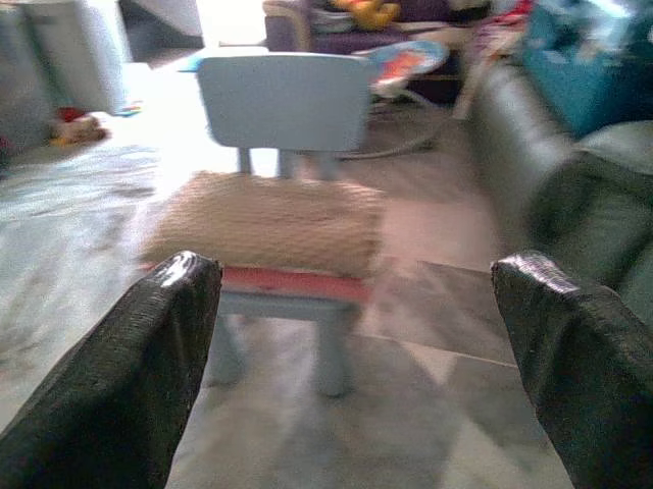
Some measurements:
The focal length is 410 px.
(1) Order the point at (483, 388) and the point at (242, 215) by distance to the camera: which is closest? Tell me briefly.
Solution: Going with the point at (242, 215).
(2) What distance is the point at (312, 106) from the camera at? Answer in a sentence.
Solution: That's 0.869 m.
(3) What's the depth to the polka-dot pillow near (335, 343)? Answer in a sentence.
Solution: I can't see the polka-dot pillow here.
(4) Point to the pillow, then give the depth in m.
Solution: (268, 223), 0.798 m
